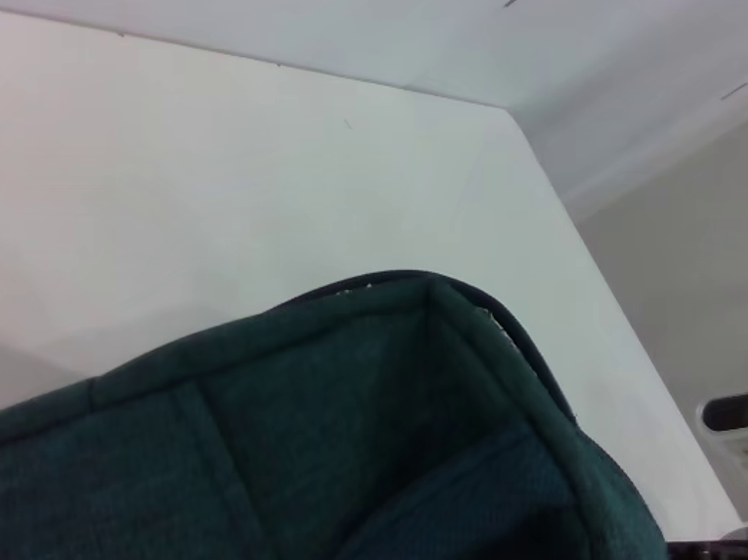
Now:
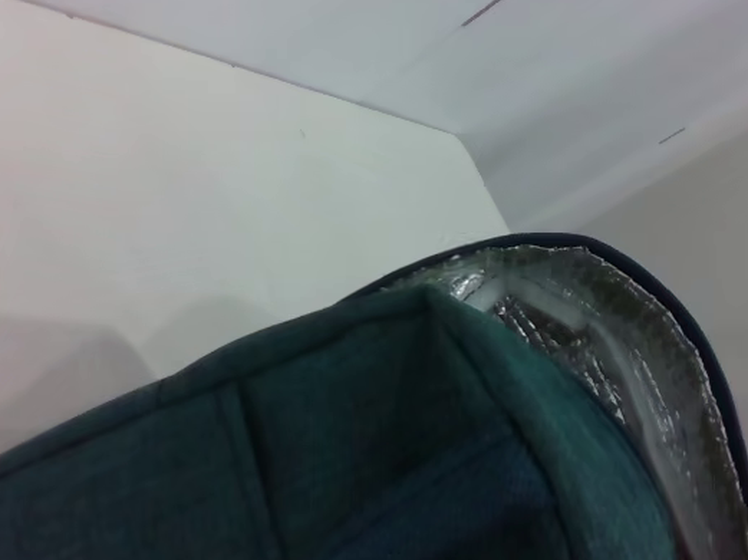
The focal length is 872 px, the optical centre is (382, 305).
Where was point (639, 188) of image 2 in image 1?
[702, 144]
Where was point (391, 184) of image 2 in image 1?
[438, 167]
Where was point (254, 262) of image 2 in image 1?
[303, 259]
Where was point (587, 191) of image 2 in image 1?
[647, 151]
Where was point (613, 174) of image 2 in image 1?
[673, 132]
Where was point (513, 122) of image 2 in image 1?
[563, 92]
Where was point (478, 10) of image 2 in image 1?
out of view
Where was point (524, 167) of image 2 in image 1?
[578, 133]
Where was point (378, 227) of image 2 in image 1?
[425, 212]
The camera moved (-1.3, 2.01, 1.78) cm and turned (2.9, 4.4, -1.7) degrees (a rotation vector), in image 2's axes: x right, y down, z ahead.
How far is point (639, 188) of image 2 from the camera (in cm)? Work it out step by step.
Match in image 1: (702, 144)
Lens distortion: small
Corrected for the turn = (702, 144) rotated by (-2.9, -4.4, 1.7) degrees = (630, 201)
Disparity in y = 201 − 188 = 13 px
Pixels from centre = 201 − 305 = -104 px
Depth = (focal length × move down − pixels from centre × move ahead) / disparity = (872 × 2.01 − (-104) × 1.78) / 13 = (1752.72 − (-185.12)) / 13 = 1937.84 / 13 = 149.1 cm
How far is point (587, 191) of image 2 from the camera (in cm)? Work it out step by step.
Match in image 1: (647, 151)
Lens distortion: small
Corrected for the turn = (647, 151) rotated by (-2.9, -4.4, 1.7) degrees = (577, 205)
Disparity in y = 205 − 191 = 14 px
Pixels from centre = 205 − 305 = -100 px
Depth = (focal length × move down − pixels from centre × move ahead) / disparity = (872 × 2.01 − (-100) × 1.78) / 14 = (1752.72 − (-178)) / 14 = 1930.72 / 14 = 137.9 cm
